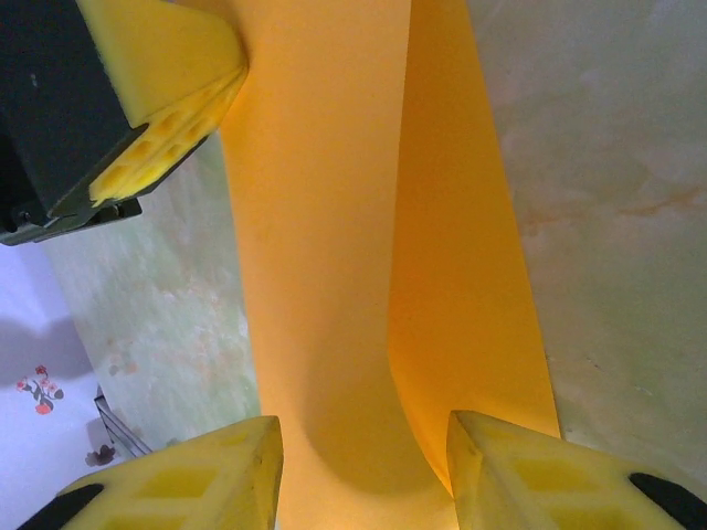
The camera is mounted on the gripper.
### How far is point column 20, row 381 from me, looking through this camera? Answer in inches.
22.9

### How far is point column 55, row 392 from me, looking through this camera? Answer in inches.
24.0

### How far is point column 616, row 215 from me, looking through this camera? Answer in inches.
2.9

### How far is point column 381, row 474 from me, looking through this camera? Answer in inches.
5.9

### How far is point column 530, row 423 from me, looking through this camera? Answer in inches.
3.9

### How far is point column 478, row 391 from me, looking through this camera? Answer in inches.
4.2

